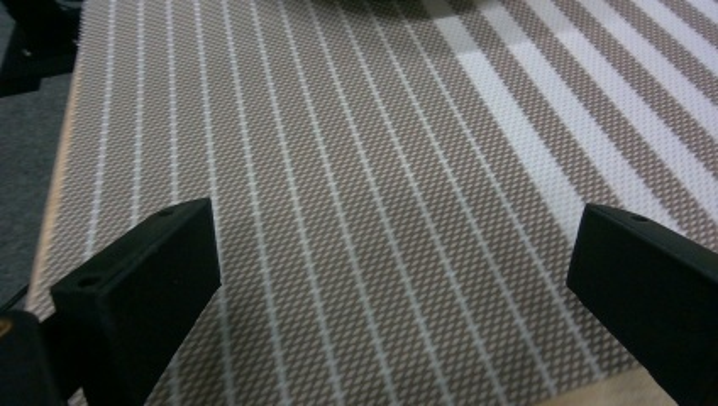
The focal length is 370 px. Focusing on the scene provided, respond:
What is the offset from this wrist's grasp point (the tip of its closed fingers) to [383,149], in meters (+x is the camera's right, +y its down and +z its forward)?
(-0.001, -0.026, 0.016)

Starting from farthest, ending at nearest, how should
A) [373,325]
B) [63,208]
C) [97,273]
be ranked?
[63,208], [373,325], [97,273]

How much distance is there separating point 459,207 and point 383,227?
2.5 cm

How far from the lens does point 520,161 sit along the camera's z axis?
125 millimetres

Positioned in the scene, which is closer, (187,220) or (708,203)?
(187,220)

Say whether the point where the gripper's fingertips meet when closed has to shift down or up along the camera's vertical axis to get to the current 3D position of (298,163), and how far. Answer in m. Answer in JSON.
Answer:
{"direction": "up", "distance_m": 0.021}

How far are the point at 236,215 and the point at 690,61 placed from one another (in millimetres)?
184

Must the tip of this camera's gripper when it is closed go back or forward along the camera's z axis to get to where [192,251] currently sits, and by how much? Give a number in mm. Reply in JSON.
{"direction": "back", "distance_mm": 34}

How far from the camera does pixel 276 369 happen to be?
9.6cm

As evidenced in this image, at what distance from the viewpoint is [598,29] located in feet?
0.518

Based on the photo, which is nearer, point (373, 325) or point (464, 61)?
point (373, 325)

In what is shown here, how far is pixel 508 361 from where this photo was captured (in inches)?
3.73

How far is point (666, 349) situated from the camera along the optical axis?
6.6 cm

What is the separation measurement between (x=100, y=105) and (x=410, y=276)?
138 mm

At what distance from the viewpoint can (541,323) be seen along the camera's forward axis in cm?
9.9

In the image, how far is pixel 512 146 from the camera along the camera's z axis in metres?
0.129

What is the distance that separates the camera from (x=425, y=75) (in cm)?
14.7

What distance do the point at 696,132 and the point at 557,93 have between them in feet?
0.156

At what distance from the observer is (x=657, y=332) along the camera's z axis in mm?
68

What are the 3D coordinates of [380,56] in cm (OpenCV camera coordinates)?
(0.9, -6.2, 15.4)

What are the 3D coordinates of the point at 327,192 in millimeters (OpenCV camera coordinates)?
(-10, -4, 122)

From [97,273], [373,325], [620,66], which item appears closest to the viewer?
[97,273]

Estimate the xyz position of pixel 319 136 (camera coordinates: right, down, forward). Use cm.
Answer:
(-1.5, -2.4, 13.4)

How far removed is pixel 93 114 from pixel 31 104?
1.163 meters

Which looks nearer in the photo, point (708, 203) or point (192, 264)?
point (192, 264)

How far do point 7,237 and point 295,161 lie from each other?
974mm

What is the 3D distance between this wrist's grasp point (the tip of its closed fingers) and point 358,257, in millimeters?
14
